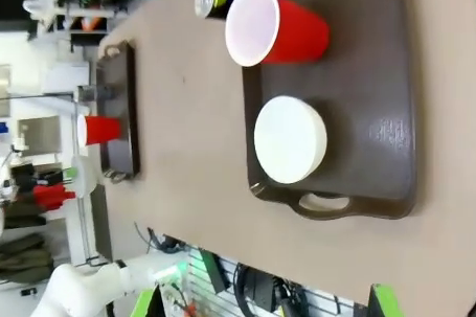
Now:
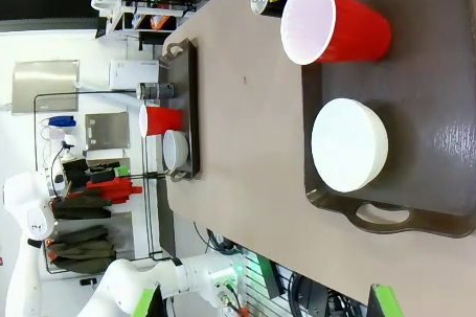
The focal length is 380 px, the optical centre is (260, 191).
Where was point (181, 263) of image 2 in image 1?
[125, 265]
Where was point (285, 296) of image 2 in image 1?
[230, 290]
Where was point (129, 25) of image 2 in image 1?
[60, 27]
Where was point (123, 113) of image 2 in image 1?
[55, 117]
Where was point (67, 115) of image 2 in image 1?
[0, 121]
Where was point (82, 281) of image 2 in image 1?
[22, 292]
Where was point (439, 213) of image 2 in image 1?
[378, 199]
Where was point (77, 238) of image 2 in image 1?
[15, 247]
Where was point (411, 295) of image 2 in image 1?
[356, 276]
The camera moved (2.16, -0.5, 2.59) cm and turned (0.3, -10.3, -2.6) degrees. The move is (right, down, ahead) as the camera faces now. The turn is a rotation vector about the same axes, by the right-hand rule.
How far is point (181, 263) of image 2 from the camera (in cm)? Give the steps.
Match in image 1: (125, 265)
Lens distortion: too large to triangulate
Depth by eye ~ 117.0 cm
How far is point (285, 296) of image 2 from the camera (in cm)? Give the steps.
Match in image 1: (230, 290)
Lens distortion: small
Without the rotation = (230, 290) rotated by (-0.3, 10.3, 2.6) degrees = (294, 292)
Parallax in x = 294 - 285 = 9 px, too small to triangulate
Depth by eye ~ 97.2 cm
